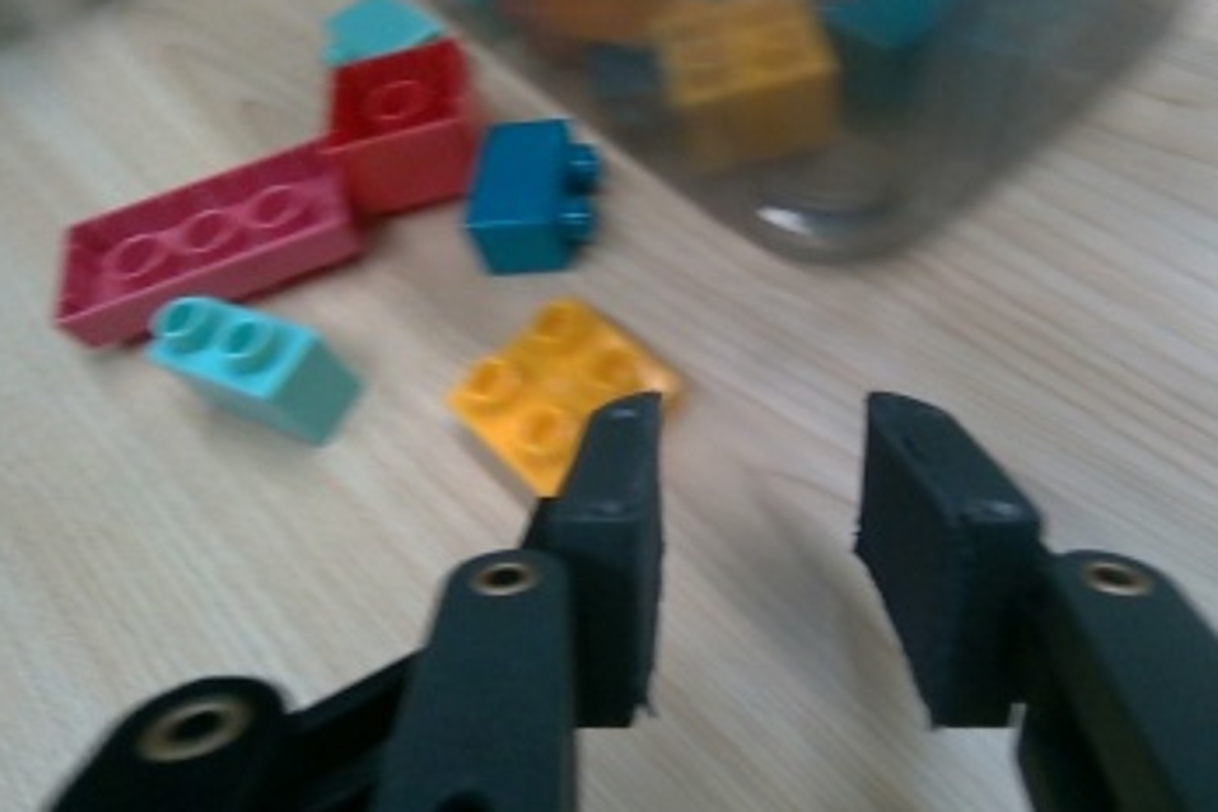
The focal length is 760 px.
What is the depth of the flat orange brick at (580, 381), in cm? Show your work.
Real span ≈ 3.3 cm
Edge pixels: (495, 453), (632, 339)
Span in the image = sqrt((632 - 495)^2 + (453 - 339)^2) = 178 px
Depth = focal length * real span / span in the image = 760 * 3.3 / 178 = 14.1 cm
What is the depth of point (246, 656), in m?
0.130
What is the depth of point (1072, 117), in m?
0.166
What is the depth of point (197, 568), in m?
0.140
